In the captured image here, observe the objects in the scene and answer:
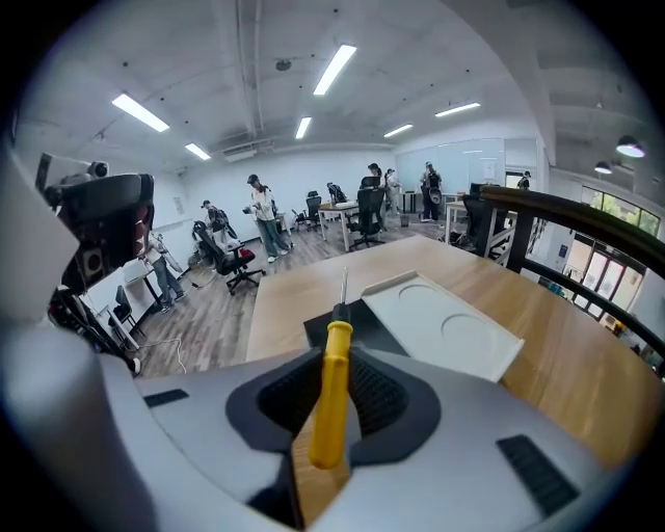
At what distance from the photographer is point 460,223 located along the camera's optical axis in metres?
3.561

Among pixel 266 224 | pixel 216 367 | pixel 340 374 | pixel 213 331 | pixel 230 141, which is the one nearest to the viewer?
pixel 340 374

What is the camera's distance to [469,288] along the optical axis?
1.154 feet

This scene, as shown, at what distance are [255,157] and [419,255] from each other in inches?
221.16

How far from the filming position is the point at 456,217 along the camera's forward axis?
3.802 meters

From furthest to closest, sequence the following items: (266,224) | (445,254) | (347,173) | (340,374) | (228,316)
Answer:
(347,173)
(266,224)
(228,316)
(445,254)
(340,374)

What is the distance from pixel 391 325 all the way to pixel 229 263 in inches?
90.00

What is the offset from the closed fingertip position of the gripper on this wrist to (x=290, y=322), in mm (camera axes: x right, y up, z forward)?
(-101, -74, 261)

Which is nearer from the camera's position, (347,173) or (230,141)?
(230,141)

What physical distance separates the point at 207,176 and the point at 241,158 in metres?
1.223

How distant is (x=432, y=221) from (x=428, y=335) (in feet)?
16.107

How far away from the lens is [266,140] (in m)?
3.608

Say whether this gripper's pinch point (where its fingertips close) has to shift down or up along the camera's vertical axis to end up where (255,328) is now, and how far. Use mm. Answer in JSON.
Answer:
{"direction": "down", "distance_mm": 94}

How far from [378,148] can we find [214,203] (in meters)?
6.142

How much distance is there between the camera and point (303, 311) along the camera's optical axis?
1.308 ft

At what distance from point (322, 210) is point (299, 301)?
2.944m

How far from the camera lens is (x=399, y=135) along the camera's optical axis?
15.003 feet

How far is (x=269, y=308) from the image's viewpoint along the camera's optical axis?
0.430 meters

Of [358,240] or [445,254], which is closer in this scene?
[445,254]

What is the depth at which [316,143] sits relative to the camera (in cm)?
420.5

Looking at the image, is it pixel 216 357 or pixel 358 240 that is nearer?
pixel 216 357

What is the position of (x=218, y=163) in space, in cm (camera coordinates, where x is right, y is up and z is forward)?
(-357.9, 332.5, 363.3)

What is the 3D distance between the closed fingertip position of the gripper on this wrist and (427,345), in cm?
16.1

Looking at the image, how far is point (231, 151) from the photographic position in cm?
343.0

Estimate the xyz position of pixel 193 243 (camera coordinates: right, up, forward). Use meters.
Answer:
(-4.295, 0.837, 3.810)

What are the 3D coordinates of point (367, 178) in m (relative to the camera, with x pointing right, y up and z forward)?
(0.473, 1.339, 2.044)

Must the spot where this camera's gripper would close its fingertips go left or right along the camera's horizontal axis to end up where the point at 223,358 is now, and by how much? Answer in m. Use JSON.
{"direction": "left", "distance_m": 0.967}
